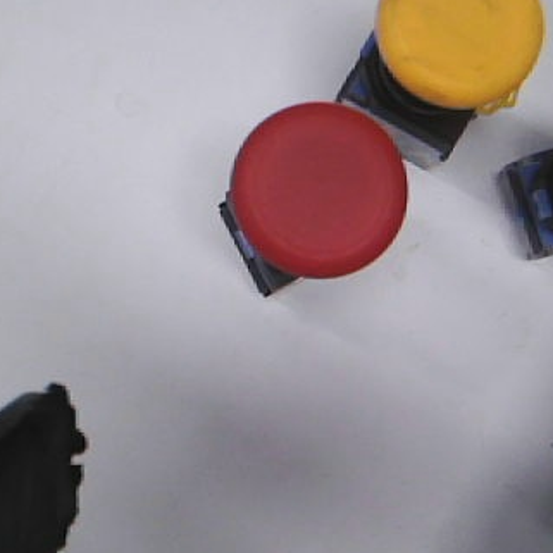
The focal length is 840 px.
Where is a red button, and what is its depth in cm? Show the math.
Position in the image: (321, 174)
Edge pixels: (231, 189), (405, 189)
Apparent span = 405 - 231 = 174 px
Actual span ≈ 3.7 cm
Depth = focal length · actual span / apparent span = 840 · 3.7 / 174 = 17.9 cm
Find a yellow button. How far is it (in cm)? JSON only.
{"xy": [459, 14], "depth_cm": 18.8}
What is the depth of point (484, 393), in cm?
25.2
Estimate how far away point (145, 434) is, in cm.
24.1
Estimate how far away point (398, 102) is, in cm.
22.4
